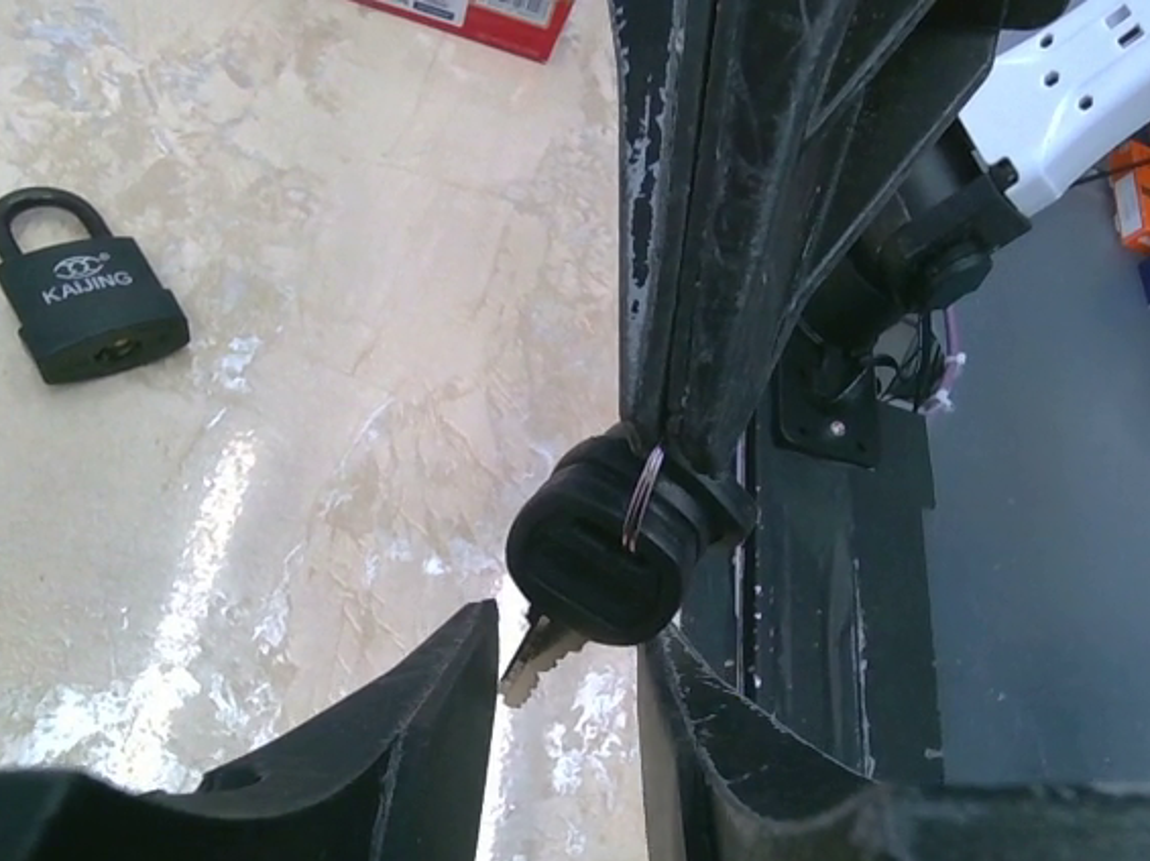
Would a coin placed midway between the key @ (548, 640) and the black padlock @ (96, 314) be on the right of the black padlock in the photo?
yes
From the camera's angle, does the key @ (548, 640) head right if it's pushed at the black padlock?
no
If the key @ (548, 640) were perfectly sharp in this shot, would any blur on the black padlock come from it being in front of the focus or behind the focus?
behind the focus
